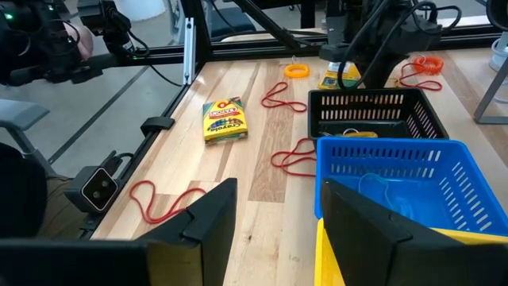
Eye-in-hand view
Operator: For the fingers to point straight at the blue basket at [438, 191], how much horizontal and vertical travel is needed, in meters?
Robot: right: 0.200; down: 0.098
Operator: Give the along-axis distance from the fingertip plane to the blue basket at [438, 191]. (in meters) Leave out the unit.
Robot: 0.159
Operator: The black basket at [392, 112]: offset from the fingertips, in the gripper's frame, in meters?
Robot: right: 0.195; down: 0.035; forward: 0.280
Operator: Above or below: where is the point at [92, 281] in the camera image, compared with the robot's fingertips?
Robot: Below.
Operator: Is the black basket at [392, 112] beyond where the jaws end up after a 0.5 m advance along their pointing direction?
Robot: No.
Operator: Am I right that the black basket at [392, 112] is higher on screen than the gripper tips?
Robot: Yes.
